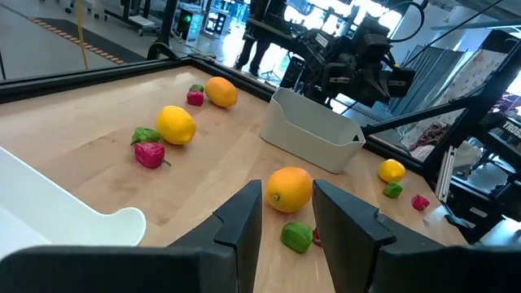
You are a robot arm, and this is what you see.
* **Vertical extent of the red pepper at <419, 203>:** 0.8 in
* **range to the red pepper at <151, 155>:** 12.3 in
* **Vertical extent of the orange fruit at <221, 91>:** 2.0 in
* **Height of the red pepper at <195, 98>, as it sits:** 0.8 in
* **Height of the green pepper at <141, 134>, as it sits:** 0.8 in
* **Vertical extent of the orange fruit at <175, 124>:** 1.8 in
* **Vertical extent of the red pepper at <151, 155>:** 0.8 in
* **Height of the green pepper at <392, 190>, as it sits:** 0.9 in
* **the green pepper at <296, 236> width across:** 1.4 in
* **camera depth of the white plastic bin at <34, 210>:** 7.4 in
